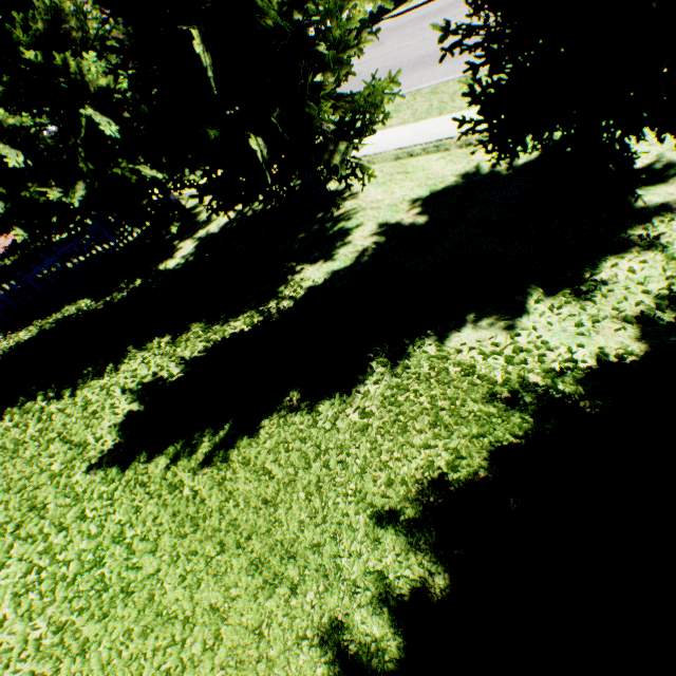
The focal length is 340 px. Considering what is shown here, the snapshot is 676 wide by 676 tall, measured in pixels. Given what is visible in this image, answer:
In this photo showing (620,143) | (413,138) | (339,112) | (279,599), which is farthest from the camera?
(413,138)

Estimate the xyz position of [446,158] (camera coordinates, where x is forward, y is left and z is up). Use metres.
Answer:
(7.49, -2.40, 3.97)

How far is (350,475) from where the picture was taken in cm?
362

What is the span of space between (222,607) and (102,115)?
10.4m

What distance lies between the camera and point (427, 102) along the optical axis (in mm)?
9188

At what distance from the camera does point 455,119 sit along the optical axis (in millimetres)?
5488

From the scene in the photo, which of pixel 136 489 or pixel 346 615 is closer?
pixel 346 615

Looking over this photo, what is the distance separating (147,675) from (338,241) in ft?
22.6

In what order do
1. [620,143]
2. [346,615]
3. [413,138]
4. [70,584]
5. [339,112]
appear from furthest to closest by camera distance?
[413,138] > [339,112] > [620,143] > [70,584] > [346,615]

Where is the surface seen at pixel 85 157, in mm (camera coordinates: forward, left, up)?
(8133, 6087, 4333)

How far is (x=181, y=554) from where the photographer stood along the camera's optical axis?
3.60 m

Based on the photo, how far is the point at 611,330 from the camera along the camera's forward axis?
12.7ft

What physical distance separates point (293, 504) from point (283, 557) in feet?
1.56

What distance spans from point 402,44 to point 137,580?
688 inches

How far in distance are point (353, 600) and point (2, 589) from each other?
4405 mm

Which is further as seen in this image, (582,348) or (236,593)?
(582,348)

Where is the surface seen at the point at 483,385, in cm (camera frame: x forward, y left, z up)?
(381, -164, -53)

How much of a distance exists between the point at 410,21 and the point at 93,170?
14.5 meters

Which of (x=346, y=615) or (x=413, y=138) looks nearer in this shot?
(x=346, y=615)

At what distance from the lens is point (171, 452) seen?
4691 mm

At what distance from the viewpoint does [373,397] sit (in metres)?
4.17

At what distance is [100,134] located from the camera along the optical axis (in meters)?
8.88

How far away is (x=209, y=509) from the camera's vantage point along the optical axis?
3939mm
